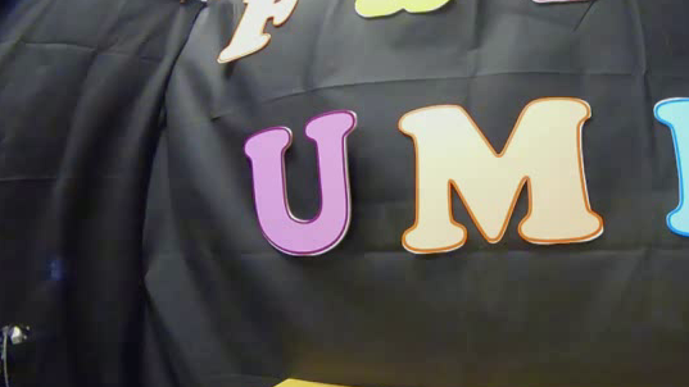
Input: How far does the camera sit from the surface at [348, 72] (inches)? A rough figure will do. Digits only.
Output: 37
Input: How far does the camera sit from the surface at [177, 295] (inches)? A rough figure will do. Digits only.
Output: 44
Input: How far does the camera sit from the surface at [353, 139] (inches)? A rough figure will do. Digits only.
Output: 35
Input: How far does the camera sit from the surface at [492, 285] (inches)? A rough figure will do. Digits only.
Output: 27
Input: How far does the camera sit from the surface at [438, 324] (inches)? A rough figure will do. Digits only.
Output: 29
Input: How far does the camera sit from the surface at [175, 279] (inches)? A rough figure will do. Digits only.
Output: 44
